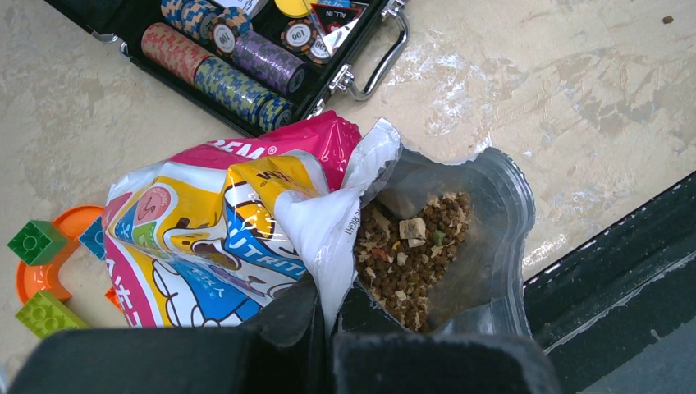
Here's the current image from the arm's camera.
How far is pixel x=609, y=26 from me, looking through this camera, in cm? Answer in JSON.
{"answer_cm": 39.0}
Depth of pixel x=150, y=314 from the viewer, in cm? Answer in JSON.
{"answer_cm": 16.3}
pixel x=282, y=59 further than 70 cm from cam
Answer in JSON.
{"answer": false}
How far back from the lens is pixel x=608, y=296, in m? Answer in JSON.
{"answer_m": 0.350}
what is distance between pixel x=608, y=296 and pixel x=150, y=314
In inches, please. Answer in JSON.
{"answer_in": 15.8}
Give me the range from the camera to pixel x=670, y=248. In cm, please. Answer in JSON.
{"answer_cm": 35.5}
